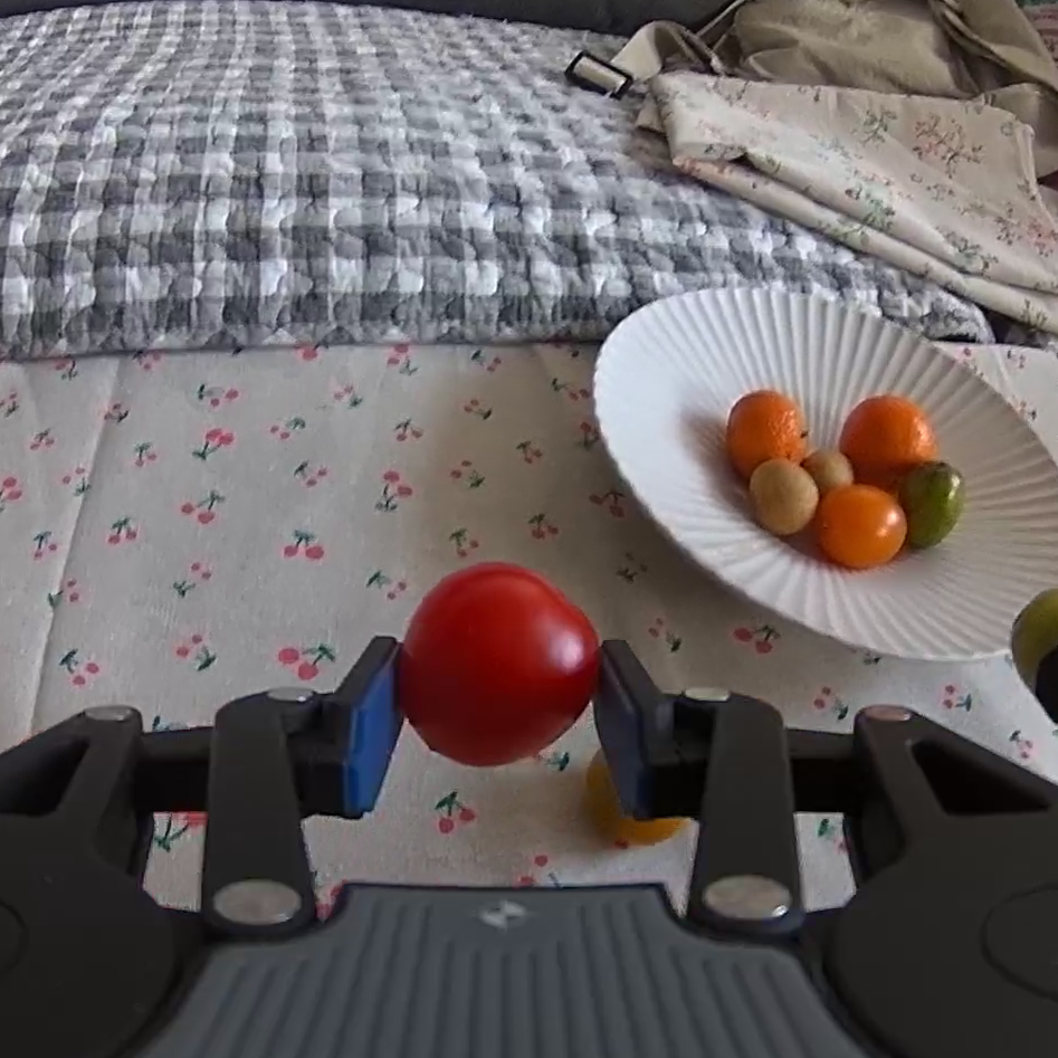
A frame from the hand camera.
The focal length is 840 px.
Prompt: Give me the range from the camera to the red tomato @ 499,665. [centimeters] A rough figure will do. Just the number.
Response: 13

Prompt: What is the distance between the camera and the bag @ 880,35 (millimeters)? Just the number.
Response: 616

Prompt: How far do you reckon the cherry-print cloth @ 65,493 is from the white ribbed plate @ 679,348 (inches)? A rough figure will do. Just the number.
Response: 10

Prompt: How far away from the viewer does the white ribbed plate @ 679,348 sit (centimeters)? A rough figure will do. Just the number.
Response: 36

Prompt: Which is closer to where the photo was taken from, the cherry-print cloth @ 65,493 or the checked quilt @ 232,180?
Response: cherry-print cloth

